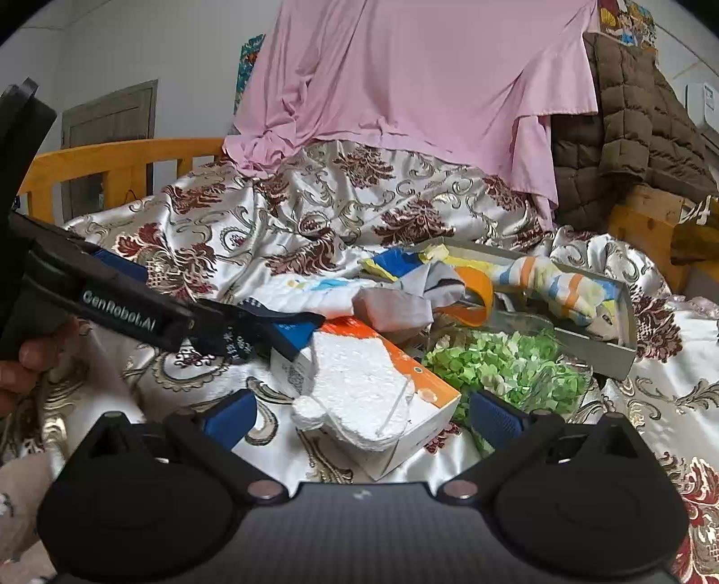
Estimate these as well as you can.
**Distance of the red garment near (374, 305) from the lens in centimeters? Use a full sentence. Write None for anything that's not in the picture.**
None

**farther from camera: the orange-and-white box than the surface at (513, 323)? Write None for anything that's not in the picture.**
no

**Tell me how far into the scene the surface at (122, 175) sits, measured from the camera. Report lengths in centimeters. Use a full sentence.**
From where the picture was taken, the surface at (122, 175) is about 50.5 centimetres away.

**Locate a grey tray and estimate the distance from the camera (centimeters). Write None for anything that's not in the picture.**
(602, 360), 26.6 centimetres

